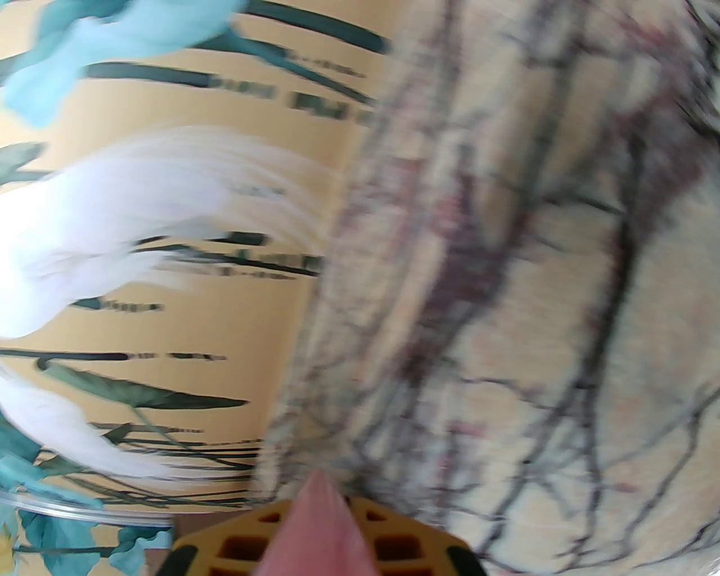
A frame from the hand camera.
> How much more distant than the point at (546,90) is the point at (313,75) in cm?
Subtracting the depth of the point at (546,90) from that of the point at (313,75) gives 18.5 cm.
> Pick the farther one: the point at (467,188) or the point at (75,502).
When the point at (467,188) and the point at (75,502) are compared by camera distance, the farther is the point at (75,502).
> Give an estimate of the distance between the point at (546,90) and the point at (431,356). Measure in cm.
A straight line from the point at (546,90) to the point at (431,356) would be 18.6 cm long.
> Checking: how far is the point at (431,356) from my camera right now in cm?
The point at (431,356) sits 24.6 cm from the camera.
